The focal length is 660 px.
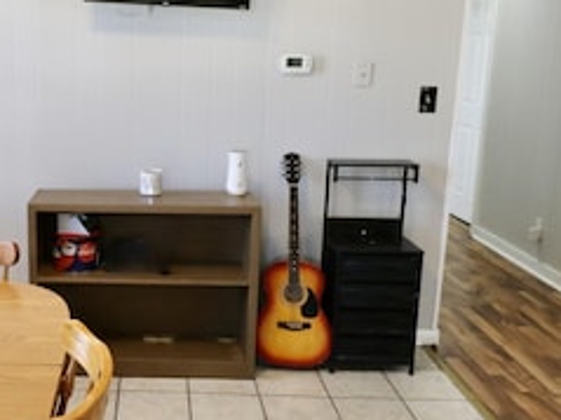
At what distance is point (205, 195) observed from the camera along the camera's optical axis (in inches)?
120

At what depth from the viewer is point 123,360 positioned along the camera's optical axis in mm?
2946

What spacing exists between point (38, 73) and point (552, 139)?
3.30 meters

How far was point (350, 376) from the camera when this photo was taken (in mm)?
3183

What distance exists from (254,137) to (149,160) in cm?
51

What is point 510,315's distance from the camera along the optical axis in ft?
13.6

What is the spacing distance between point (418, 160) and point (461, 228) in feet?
9.14

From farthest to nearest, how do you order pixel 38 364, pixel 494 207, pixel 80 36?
pixel 494 207, pixel 80 36, pixel 38 364

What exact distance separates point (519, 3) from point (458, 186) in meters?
1.69

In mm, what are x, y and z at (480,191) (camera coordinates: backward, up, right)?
(-5735, 160, 1485)

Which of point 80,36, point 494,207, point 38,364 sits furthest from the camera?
point 494,207

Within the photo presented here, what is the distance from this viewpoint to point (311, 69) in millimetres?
3162

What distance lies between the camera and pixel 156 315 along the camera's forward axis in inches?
126

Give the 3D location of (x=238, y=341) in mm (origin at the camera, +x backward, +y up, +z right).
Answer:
(-3283, -640, -233)

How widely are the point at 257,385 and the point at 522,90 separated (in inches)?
122

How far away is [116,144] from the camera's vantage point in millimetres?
3058

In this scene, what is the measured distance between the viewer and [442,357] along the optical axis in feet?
11.4

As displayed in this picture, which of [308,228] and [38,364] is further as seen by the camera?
[308,228]

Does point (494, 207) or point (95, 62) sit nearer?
point (95, 62)

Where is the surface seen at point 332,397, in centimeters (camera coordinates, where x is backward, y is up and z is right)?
(-297, -80, 18)

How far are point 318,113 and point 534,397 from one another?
1531 millimetres

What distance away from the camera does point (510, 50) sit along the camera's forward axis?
518cm
